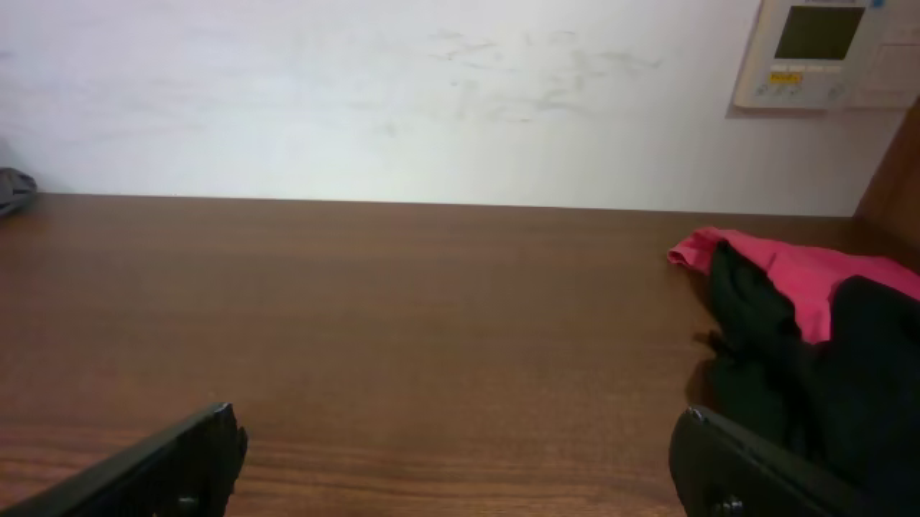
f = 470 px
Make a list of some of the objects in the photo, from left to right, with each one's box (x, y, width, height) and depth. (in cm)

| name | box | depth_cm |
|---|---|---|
| pink cloth | [668, 227, 252, 116] | 38.7 |
| dark gray fabric item | [707, 241, 114, 219] | 31.2 |
| black cloth | [709, 243, 211, 270] | 27.6 |
| white wall thermostat | [735, 0, 151, 109] | 52.5 |

